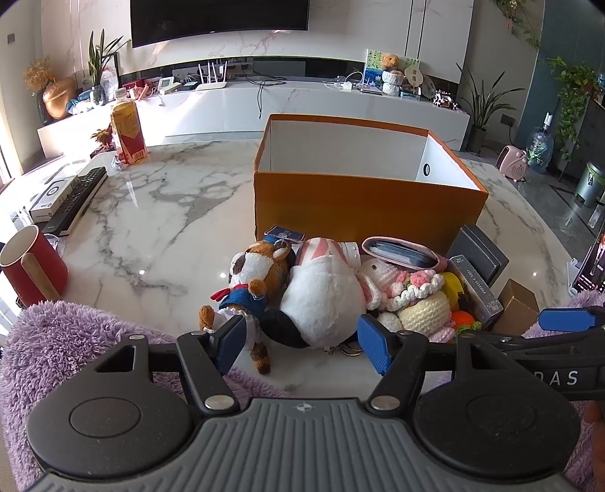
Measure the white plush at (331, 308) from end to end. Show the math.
True size ≈ 8.1 cm
Edge pixels: (298, 265), (351, 335)
Size in pixels = √((351 - 298)² + (335 - 265)²) = 88 px
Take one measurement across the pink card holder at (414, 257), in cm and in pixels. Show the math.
True size ≈ 2.6 cm
Edge pixels: (401, 266), (408, 241)
Size in pixels = √((408 - 401)² + (266 - 241)²) = 26 px
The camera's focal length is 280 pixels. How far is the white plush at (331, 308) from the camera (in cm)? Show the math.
Depth = focal length · true size / size in pixels = 280 · 8.1 / 88 = 25.8 cm
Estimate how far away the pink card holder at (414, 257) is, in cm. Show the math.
Depth = focal length · true size / size in pixels = 280 · 2.6 / 26 = 28.0 cm
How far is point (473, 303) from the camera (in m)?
0.265
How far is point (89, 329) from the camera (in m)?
0.138
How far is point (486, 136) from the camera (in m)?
1.952
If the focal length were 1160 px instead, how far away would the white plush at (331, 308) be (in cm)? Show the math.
Depth = focal length · true size / size in pixels = 1160 · 8.1 / 88 = 106.8 cm
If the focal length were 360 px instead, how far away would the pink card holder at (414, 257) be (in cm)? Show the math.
Depth = focal length · true size / size in pixels = 360 · 2.6 / 26 = 36.0 cm
